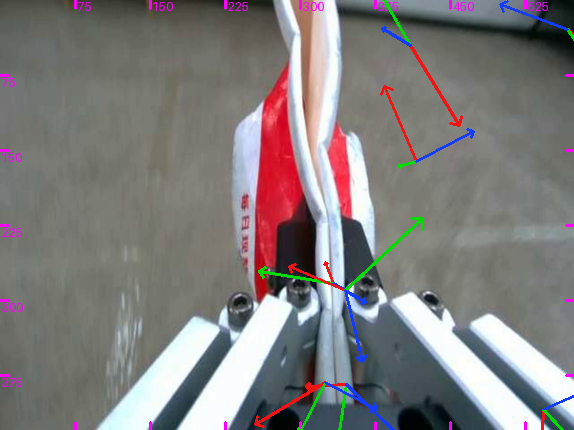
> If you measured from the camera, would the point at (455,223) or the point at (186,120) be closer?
the point at (455,223)
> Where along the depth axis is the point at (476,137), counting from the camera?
106.7 centimeters
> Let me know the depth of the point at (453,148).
99.8 centimeters
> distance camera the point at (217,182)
73.7 centimeters
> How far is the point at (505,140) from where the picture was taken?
108.1 centimeters
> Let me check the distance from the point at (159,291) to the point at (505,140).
122.3 centimeters
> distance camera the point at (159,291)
53.4 centimeters
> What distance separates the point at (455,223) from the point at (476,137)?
46.9 centimeters
